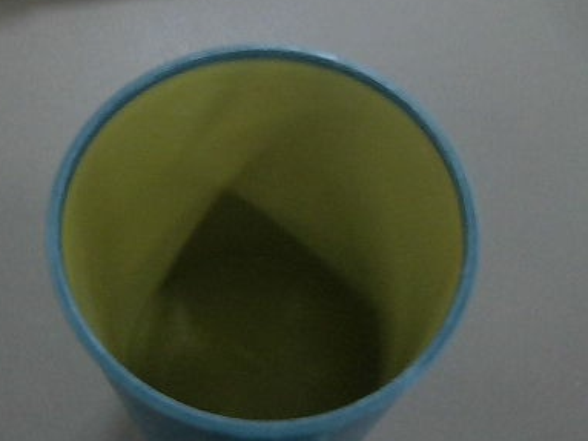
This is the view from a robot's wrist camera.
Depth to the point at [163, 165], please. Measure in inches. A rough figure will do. ~6 in
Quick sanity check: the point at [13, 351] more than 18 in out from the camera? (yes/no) no
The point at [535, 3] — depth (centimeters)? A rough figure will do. ~39 cm
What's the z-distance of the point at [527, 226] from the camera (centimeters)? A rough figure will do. ~31 cm
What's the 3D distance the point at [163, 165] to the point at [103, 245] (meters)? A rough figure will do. ~0.02 m
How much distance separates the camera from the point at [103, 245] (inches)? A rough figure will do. ~6 in
